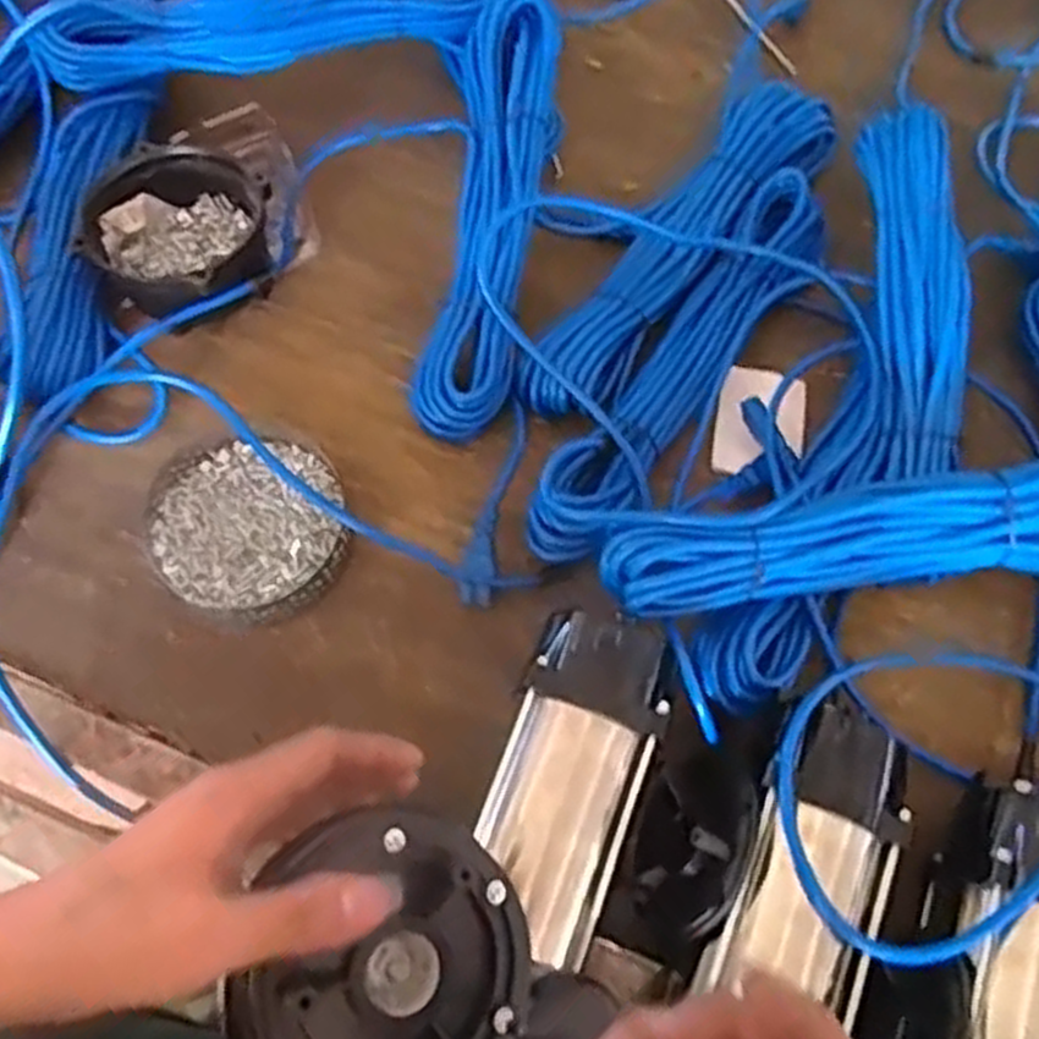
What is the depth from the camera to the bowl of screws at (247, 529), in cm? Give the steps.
Opposite edges: (145, 533), (349, 533)
True size parallel to the image plane ≈ 14.1 cm
Size in pixels = 349 - 145 = 204 px
Focal length ≈ 980 px
Depth = focal length · true size / size in pixels = 980 · 14.1 / 204 = 67.7 cm
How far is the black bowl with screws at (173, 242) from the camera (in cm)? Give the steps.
Opposite edges: (75, 239), (268, 239)
True size parallel to the image plane ≈ 14.5 cm
Size in pixels = 268 - 75 = 193 px
Depth = focal length · true size / size in pixels = 980 · 14.5 / 193 = 73.6 cm
